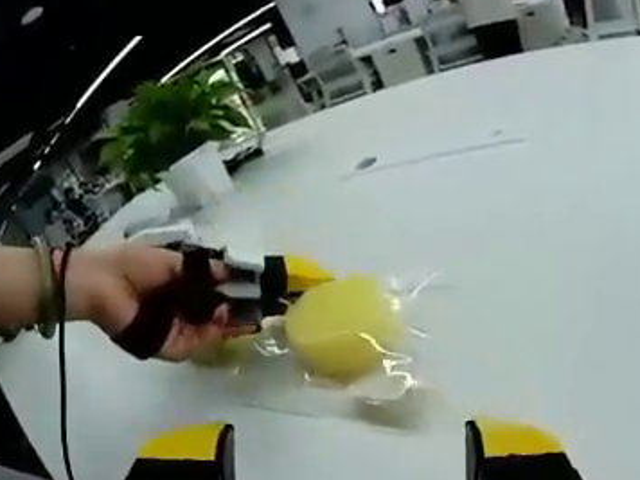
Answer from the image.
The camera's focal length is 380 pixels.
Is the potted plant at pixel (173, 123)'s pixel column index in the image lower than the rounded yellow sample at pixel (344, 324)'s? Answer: Yes.
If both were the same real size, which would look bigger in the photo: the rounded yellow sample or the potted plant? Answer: The rounded yellow sample.
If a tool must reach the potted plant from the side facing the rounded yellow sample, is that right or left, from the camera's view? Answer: Right.
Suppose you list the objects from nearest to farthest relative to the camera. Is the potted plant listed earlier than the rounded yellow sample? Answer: No.
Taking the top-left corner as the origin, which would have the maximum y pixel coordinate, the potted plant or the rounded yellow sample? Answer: The rounded yellow sample.
